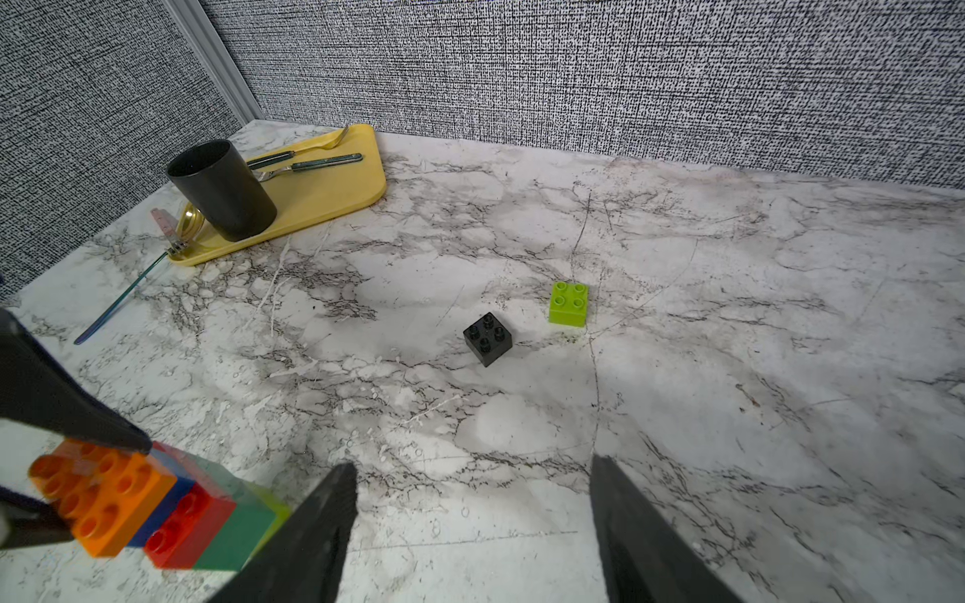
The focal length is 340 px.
To get the orange brick @ (105, 486) sharp after focusing on the lime brick @ (568, 300), would the focus have to move farther out?

no

Suppose the orange brick @ (105, 486) is moved to where the lime brick @ (568, 300) now sits. Which way does it go in the image, right or left?

right

If a robot wrongly reported which side of the orange brick @ (105, 486) the lime brick @ (568, 300) is on, what did it report, right or left?

left

